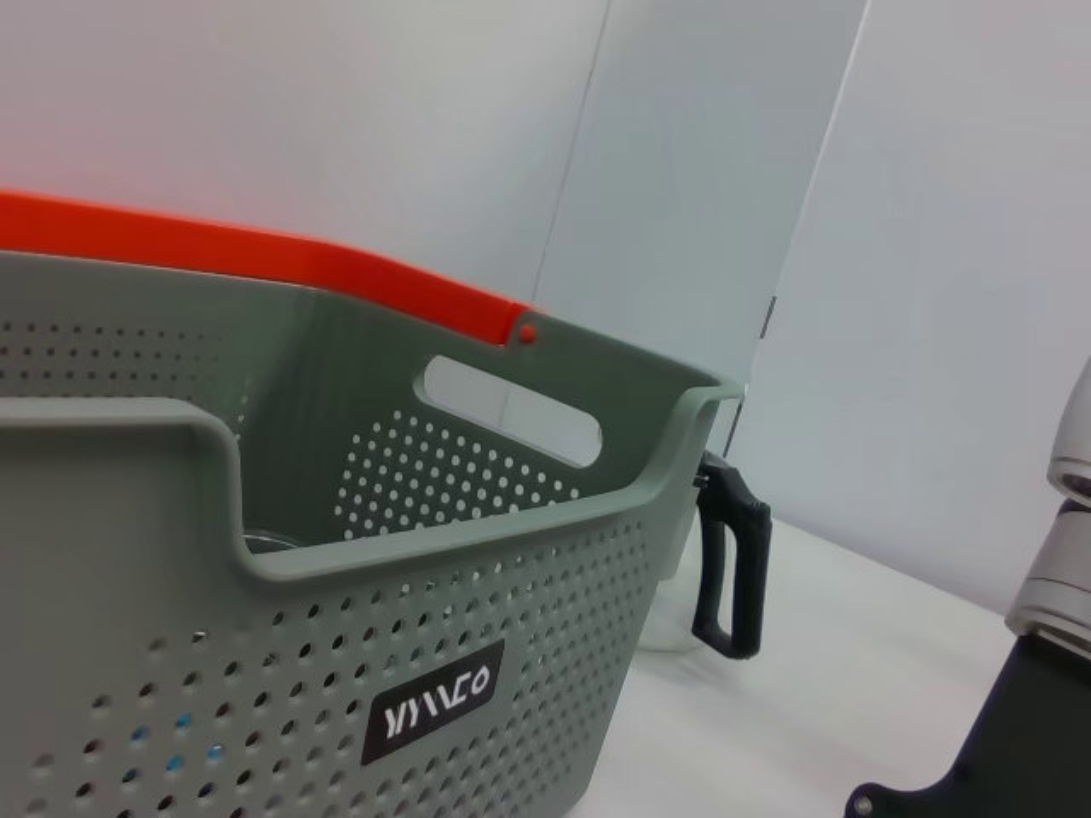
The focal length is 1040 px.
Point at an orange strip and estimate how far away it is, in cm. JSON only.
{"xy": [46, 225], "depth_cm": 42.3}
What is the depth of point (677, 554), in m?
0.663
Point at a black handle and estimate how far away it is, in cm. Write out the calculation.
Pixel: (725, 501)
Edge pixels: (730, 656), (734, 469)
Span in pixels = √((734 - 730)² + (656 - 469)²) = 187 px
Real span ≈ 10.9 cm
Distance from the camera = focal length × real span / span in pixels = 1040 × 10.9 / 187 = 60.6 cm
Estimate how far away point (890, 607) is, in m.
0.829
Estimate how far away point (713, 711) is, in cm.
57.3
